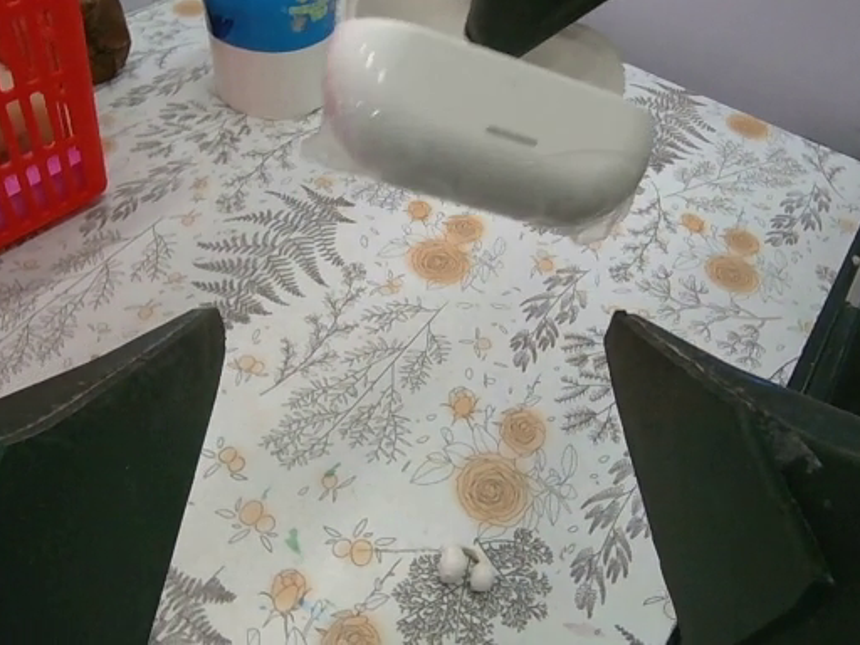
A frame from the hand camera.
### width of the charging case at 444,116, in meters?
0.027 m

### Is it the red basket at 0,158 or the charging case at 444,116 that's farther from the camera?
The red basket

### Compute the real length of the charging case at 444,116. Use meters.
0.061 m

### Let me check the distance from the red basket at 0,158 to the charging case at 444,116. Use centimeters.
41.1 cm

